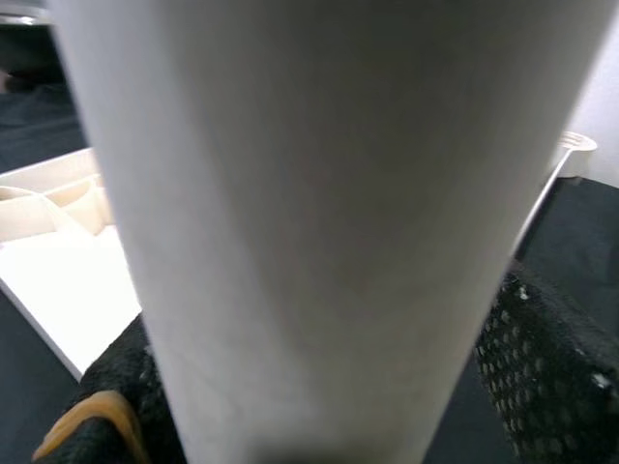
> What distance separates the leg at (318, 223) from the point at (402, 447)? Measure in cm. Use a full sentence.
The direct distance between the leg at (318, 223) and the point at (402, 447) works out to 4.2 cm.
> Which object lies further away from the lens, the point at (60, 316) or the leg at (318, 223)? Use a full sentence.
Of the two, the point at (60, 316) and the leg at (318, 223), the farther is the point at (60, 316).
> From where this photo was taken, how far away is the point at (94, 287)? Measure in cm. Use a full sentence.
Relative to the camera, the point at (94, 287) sits at a depth of 25.7 cm.
> how far apart the point at (94, 287) and the point at (60, 316)
Measure in cm. Use a full sentence.
From the point at (94, 287) to the point at (60, 316) it is 2.6 cm.
> Which is farther from the spot the photo was taken from, the point at (588, 171) or the point at (402, 447)? Use a full sentence.
Measured from the camera, the farther of the point at (588, 171) and the point at (402, 447) is the point at (588, 171).
